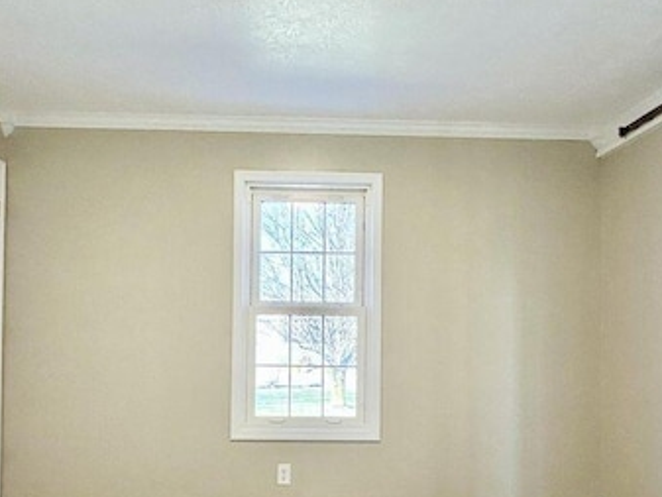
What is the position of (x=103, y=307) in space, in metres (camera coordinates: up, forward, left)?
(-0.36, 3.54, 1.36)

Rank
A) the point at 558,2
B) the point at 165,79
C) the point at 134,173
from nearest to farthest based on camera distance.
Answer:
the point at 558,2
the point at 165,79
the point at 134,173

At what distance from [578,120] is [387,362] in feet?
5.99

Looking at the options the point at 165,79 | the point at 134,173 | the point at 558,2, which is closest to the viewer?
the point at 558,2

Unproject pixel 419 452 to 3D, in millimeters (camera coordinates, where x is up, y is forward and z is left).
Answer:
(-1247, 3496, -537)

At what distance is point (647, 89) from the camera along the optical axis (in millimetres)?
3190

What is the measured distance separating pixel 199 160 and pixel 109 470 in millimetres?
1937

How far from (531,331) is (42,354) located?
296 centimetres

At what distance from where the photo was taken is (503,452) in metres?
3.52

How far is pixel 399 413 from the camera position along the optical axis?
11.6ft

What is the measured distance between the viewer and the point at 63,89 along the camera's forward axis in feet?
10.7

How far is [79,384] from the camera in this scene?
3.47 m

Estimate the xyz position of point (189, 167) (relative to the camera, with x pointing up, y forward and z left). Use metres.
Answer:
(0.47, 3.67, 0.85)

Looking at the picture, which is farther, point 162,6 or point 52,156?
point 52,156

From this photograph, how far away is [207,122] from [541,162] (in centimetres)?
206

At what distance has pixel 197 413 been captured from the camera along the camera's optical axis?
11.4ft

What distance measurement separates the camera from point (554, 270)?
3.71 metres

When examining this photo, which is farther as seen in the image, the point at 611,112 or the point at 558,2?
the point at 611,112

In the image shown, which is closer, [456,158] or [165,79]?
[165,79]

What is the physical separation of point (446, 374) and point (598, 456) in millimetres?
1061

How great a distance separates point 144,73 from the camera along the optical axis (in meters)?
3.03

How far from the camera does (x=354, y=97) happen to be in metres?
3.30

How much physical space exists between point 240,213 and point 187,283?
533mm
